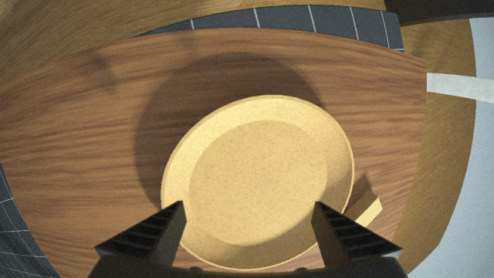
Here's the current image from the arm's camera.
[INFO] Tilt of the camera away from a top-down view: 19°
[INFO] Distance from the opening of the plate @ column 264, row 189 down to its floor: 0.019 m
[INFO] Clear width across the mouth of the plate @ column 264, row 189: 0.177 m
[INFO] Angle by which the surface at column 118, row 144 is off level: 0°
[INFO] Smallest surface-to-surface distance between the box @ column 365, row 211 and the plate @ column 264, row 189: 0.031 m
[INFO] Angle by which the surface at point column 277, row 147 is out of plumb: 90°
